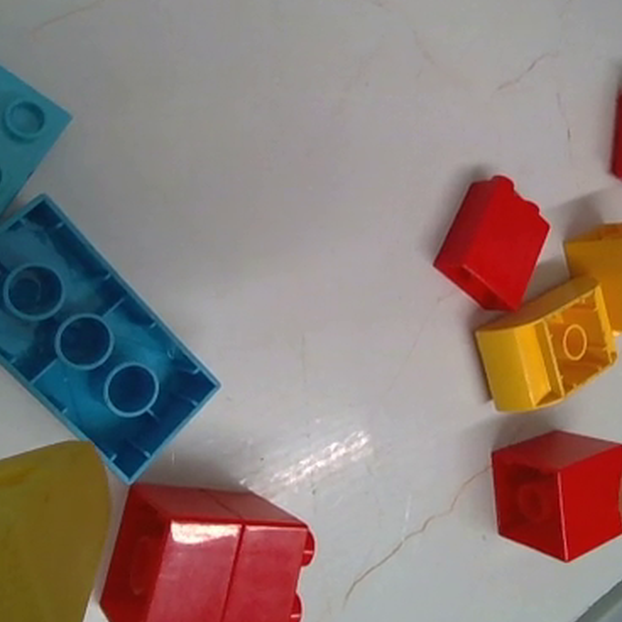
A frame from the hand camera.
**Question:** Determine whether the gripper lies to the right or left of the long blue brick @ <73, 355> in image coordinates.
**Answer:** Right.

**Question:** To get to the long blue brick @ <73, 355> in this view, which way must the red brick @ <208, 567> slide, left or right?
**Answer:** Left.

**Question:** Say whether the long blue brick @ <73, 355> appears up or down from the red brick @ <208, 567> in the image.
**Answer:** Up.

**Question:** Does moving the gripper forward 5.6 cm result in the fingertips stopping short of the red brick @ <208, 567>? Reply YES or NO.
**Answer:** NO.

